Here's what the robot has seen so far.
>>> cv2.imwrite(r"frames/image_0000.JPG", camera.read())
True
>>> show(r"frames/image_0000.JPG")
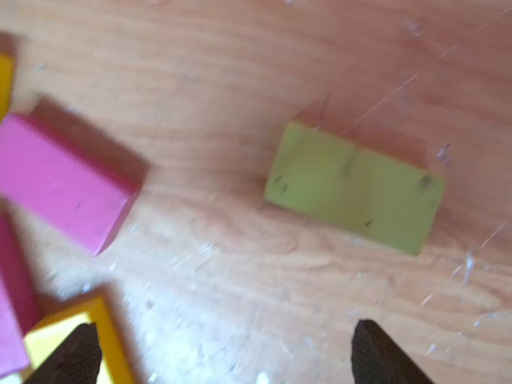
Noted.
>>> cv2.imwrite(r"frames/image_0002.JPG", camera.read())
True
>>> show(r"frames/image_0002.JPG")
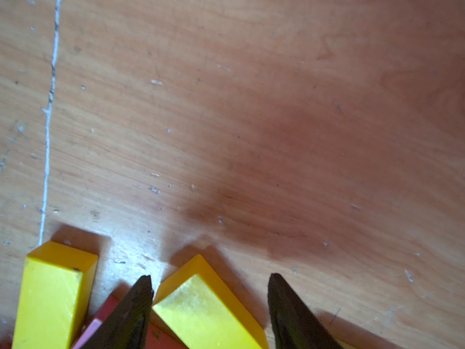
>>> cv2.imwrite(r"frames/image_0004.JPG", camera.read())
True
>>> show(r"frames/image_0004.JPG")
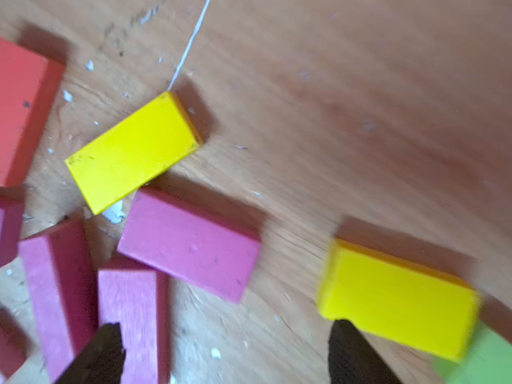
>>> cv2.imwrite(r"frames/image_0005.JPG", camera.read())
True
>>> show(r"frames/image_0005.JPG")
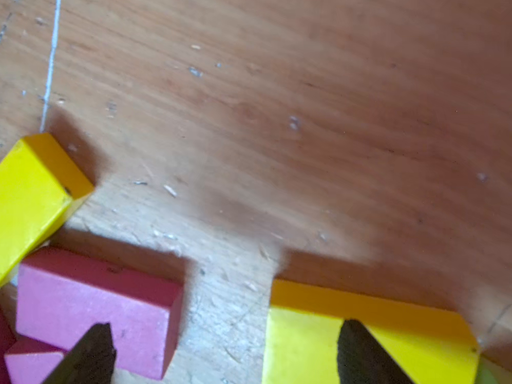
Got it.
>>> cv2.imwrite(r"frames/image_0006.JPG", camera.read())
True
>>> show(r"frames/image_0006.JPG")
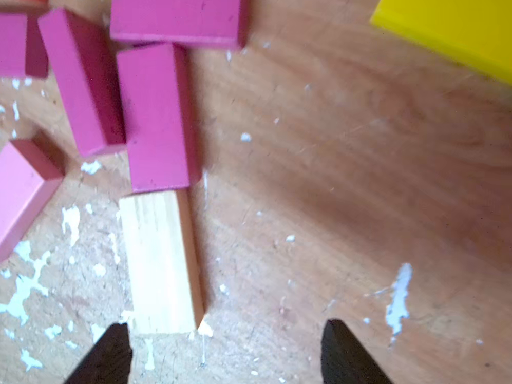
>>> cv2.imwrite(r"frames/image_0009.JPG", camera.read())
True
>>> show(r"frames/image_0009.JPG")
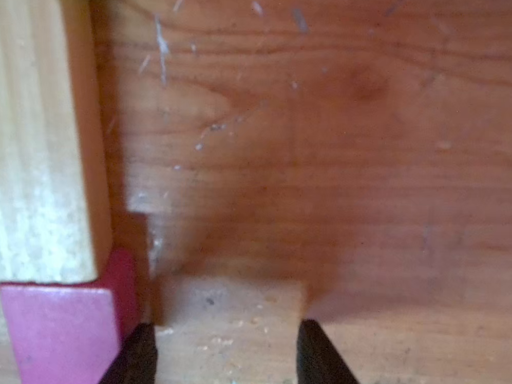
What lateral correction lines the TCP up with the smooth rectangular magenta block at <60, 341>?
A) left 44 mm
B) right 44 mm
A
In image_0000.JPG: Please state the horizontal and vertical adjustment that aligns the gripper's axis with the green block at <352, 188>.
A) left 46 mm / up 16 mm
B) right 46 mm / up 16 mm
B
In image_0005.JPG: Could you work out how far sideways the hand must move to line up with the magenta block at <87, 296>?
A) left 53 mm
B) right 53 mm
A
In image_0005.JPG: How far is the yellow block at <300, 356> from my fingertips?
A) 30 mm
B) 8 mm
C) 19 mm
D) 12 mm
A
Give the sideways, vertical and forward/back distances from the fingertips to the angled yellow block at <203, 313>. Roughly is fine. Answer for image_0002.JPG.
left 5 mm / down 16 mm / back 2 mm
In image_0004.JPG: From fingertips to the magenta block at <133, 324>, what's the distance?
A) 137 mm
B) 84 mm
B
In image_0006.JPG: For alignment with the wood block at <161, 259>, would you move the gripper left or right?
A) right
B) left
B
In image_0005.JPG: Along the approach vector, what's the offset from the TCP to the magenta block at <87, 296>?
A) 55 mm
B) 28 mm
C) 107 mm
B
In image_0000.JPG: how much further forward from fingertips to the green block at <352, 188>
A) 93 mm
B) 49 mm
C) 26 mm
B
